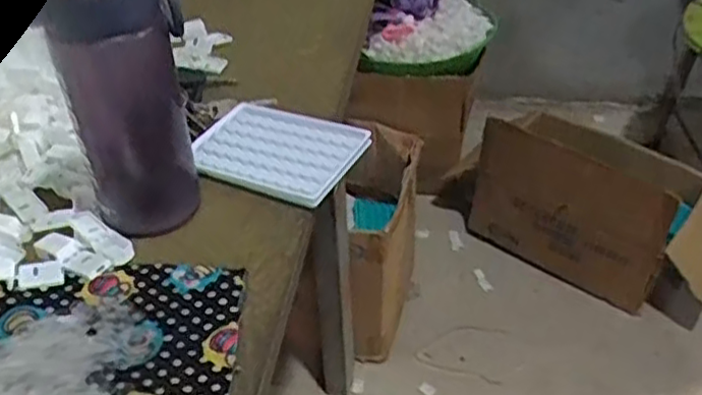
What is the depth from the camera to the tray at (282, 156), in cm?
56.2
